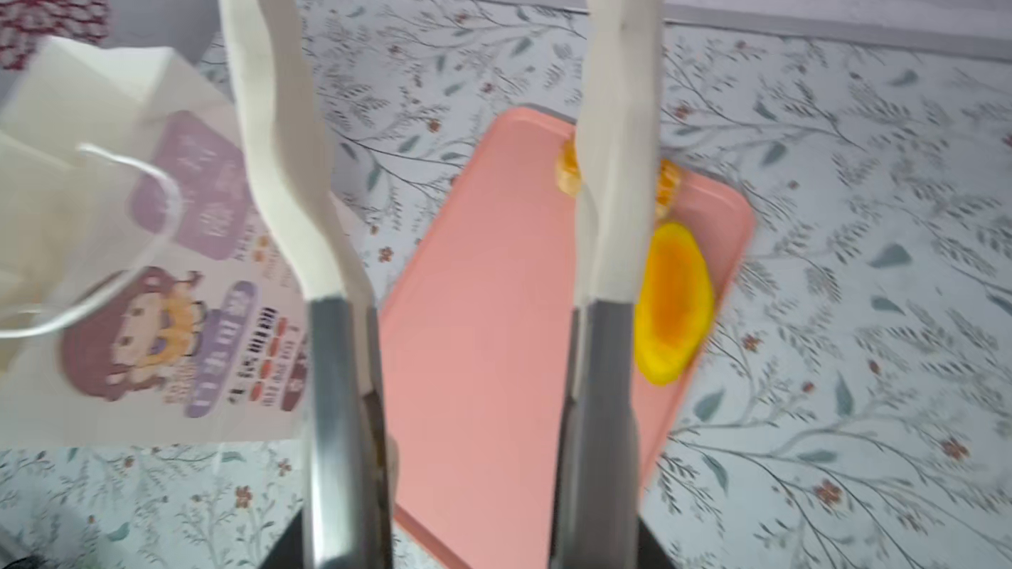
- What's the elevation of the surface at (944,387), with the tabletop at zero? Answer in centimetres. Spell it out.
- zero centimetres
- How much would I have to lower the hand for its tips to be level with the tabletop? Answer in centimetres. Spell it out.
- thirty-four centimetres
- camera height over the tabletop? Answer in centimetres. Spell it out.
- forty-five centimetres
